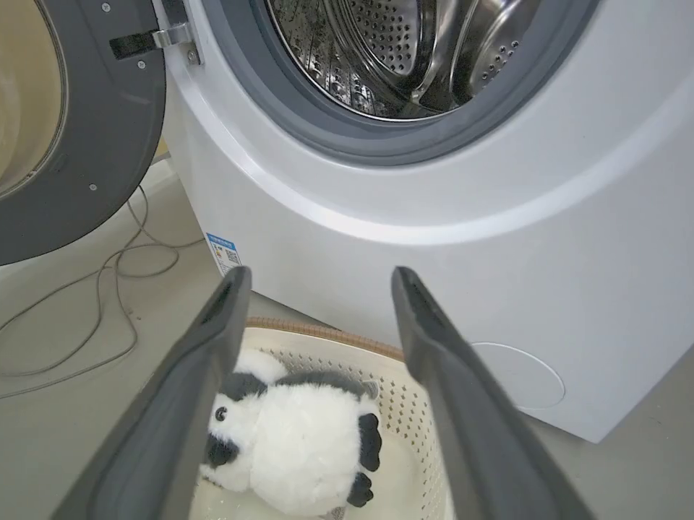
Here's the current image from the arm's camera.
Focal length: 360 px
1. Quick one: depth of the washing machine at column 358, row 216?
approx. 0.403 m
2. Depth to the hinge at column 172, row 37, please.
approx. 0.354 m
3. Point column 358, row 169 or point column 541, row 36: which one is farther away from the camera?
point column 358, row 169
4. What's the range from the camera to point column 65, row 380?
approx. 0.551 m
